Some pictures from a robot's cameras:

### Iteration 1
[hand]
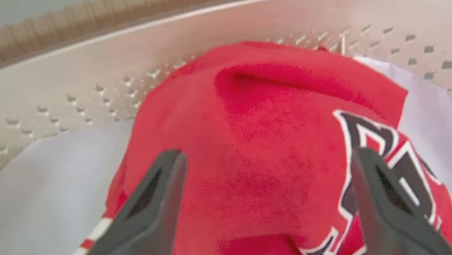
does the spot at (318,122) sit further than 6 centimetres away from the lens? yes
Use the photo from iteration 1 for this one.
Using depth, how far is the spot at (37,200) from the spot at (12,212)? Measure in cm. That's roughly 1.3 centimetres.
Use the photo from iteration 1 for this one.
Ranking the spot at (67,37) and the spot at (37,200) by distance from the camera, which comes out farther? Farther: the spot at (37,200)

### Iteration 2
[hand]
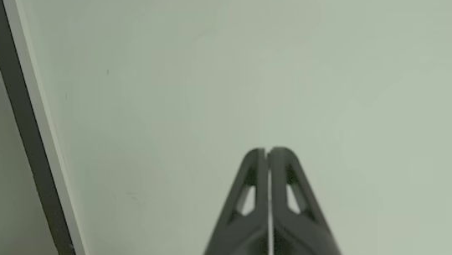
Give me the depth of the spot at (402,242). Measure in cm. The depth is 87.2 centimetres.
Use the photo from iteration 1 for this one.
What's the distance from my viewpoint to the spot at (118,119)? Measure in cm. Approximately 24.0 centimetres.
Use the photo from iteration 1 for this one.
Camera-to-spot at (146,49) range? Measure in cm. Looks like 18.8 centimetres.
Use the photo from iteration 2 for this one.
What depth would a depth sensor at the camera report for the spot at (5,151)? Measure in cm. 80.8 centimetres.
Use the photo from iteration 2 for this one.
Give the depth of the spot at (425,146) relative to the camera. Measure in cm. I'd estimate 75.9 centimetres.
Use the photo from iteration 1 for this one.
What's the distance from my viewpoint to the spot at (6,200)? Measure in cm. Roughly 21.3 centimetres from the viewpoint.
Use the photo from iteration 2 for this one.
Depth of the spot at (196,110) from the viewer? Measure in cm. Approximately 77.9 centimetres.
